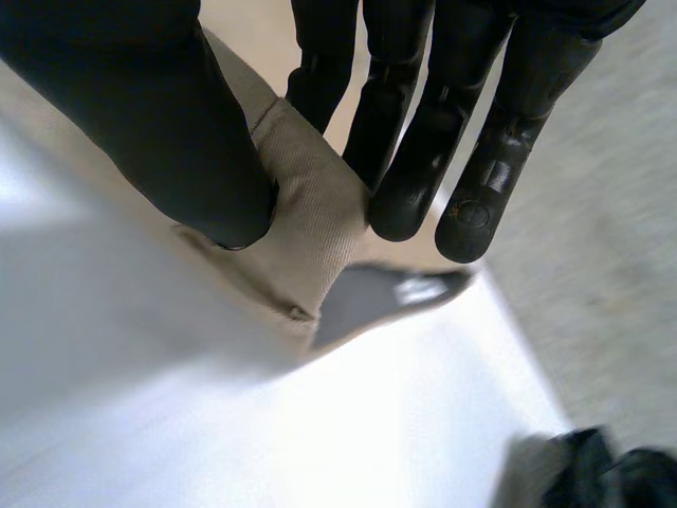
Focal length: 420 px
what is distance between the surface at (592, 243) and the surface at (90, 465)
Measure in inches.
It comes to 22.6in.
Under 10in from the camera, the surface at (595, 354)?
no
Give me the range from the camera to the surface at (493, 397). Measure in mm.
Estimated at 396mm.
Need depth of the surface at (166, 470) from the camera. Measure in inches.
The surface at (166, 470) sits about 5.6in away.
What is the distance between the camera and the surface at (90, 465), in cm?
12.7cm or so.
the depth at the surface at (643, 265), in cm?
The surface at (643, 265) sits about 50.4cm away.
